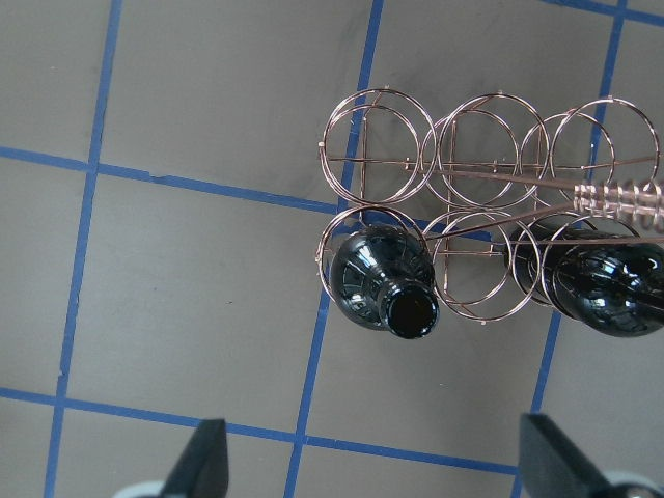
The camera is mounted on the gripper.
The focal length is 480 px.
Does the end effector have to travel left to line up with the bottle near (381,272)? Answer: Nope
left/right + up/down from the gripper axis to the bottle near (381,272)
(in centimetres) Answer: Right by 1.6 cm; up by 3.2 cm
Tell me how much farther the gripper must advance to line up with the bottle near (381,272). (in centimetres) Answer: Roughly 13.7 cm
